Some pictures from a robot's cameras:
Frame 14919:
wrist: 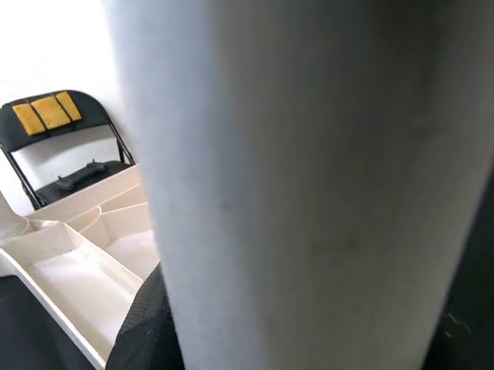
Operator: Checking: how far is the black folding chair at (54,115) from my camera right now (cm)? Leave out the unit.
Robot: 99.1
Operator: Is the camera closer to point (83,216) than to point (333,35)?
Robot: Nope
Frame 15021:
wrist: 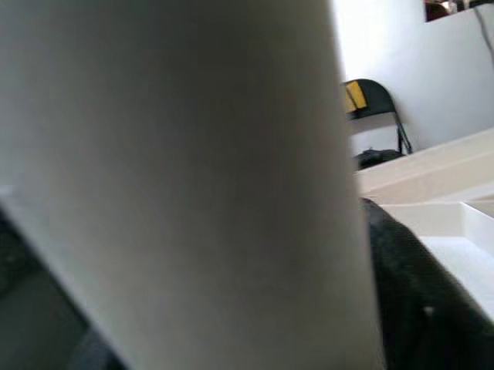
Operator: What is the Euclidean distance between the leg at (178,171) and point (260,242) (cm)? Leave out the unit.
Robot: 2.0
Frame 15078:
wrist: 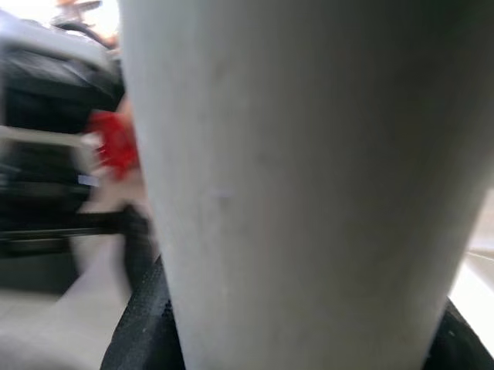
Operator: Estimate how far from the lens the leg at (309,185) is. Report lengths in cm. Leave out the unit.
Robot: 4.6
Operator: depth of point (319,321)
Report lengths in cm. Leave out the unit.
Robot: 5.5
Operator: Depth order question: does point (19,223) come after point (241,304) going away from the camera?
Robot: Yep
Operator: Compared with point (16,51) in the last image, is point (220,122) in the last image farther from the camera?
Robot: Nope
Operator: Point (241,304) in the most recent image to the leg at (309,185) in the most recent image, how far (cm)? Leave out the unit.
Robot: 2.5
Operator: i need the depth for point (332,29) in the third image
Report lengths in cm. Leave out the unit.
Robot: 3.8
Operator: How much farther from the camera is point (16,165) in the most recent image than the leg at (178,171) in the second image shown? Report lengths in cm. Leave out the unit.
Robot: 8.3
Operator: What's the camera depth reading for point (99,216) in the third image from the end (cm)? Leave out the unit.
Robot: 32.7
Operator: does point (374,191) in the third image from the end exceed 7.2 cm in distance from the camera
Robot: Nope
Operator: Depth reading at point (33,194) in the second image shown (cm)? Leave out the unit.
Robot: 4.5
